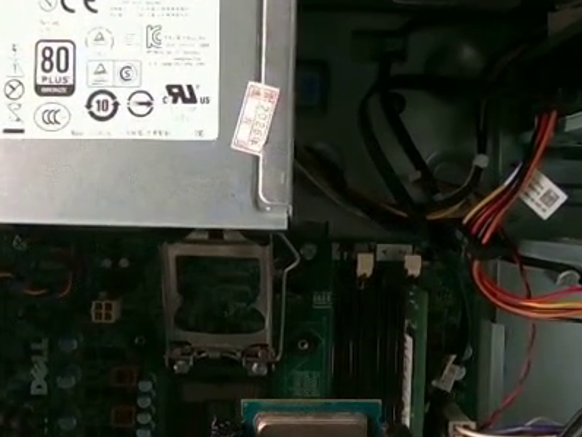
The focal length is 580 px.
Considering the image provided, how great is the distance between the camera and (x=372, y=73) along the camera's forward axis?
0.278 m

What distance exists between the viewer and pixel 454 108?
28.1cm

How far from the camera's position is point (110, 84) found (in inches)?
4.85

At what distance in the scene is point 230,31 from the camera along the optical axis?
4.88 inches

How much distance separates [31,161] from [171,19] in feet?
0.141

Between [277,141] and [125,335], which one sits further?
[125,335]

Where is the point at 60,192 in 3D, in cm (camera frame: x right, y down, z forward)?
(-5.0, -0.6, 12.4)

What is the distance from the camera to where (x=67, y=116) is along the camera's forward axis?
4.85 inches

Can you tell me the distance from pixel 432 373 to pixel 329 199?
92mm

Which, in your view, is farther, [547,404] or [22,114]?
[547,404]

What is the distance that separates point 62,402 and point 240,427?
147 mm

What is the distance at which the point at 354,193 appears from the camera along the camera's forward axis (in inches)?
10.09

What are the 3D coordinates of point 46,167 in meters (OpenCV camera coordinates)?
(-0.053, -0.011, 0.123)

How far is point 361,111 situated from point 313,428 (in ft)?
0.502

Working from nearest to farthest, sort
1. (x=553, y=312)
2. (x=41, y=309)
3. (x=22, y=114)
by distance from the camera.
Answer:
(x=22, y=114) < (x=553, y=312) < (x=41, y=309)

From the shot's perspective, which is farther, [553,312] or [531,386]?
[531,386]

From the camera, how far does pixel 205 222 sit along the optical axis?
0.125m

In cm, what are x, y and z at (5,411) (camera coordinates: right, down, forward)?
(-13.3, 9.0, 26.4)

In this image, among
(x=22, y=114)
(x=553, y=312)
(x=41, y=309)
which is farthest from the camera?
(x=41, y=309)

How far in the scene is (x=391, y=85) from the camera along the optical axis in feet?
0.912

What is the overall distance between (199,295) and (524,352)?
0.518ft

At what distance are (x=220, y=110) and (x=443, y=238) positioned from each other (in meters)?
0.160

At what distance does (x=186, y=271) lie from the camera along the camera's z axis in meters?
0.264
